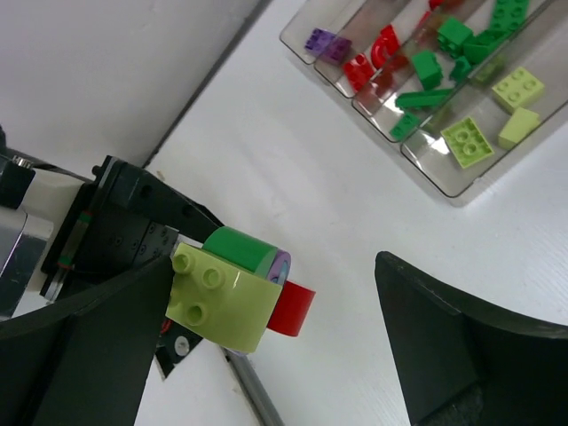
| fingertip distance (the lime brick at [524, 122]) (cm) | 30.5 |
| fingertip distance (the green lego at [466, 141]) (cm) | 29.6 |
